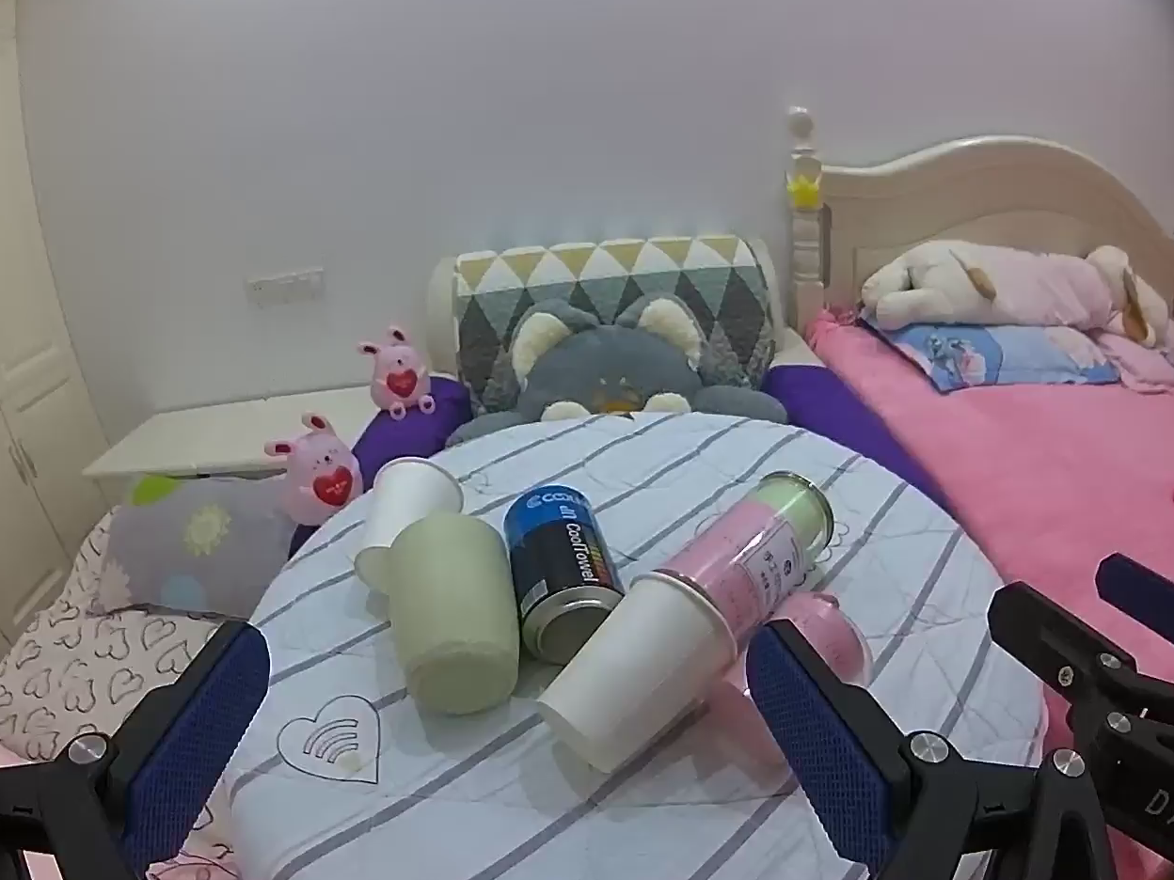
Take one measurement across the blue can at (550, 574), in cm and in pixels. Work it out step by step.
Real size ~ 6.0 cm
Edges: (514, 581), (613, 564)
Apparent size = sqrt((613 - 514)**2 + (581 - 564)**2) = 100 px
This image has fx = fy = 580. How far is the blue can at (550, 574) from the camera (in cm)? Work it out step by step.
Depth = focal length * real size / apparent size = 580 * 6.0 / 100 = 34.8 cm
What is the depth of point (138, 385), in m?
1.64
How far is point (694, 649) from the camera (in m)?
0.26
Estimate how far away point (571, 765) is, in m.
0.27
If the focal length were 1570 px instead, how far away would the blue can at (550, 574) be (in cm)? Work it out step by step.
Depth = focal length * real size / apparent size = 1570 * 6.0 / 100 = 94.2 cm
